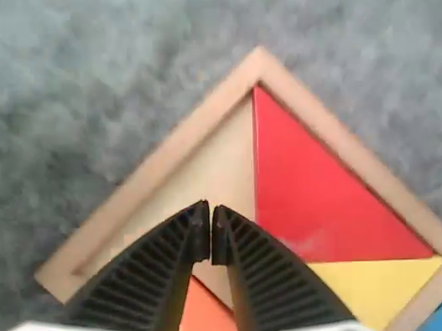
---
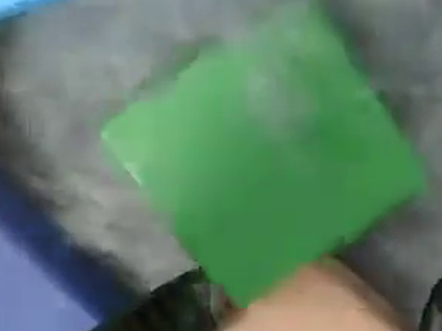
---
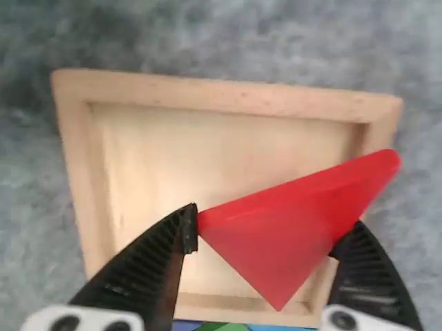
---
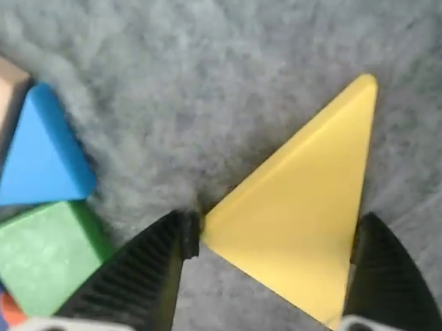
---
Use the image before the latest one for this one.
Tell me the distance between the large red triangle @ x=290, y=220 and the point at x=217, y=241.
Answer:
2.6 centimeters
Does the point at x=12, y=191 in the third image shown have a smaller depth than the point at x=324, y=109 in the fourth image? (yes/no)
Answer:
No
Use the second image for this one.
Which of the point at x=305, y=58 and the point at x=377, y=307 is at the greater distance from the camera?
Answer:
The point at x=377, y=307
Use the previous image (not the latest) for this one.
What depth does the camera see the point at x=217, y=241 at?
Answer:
10.9 centimeters
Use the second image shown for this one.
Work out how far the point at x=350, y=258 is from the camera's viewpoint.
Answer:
12.1 centimeters
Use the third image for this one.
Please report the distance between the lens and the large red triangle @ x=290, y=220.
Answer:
10.3 centimeters
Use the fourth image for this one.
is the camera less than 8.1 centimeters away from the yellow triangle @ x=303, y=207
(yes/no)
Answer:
No
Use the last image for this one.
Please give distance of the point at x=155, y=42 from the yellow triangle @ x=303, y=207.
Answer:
6.3 centimeters
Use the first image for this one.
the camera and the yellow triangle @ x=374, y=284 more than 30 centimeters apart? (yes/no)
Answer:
No
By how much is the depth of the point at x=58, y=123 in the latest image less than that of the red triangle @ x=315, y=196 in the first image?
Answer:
5.0 centimeters
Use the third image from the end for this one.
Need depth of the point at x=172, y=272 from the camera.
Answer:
12.4 centimeters
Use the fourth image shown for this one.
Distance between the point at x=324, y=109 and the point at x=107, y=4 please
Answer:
6.2 centimeters
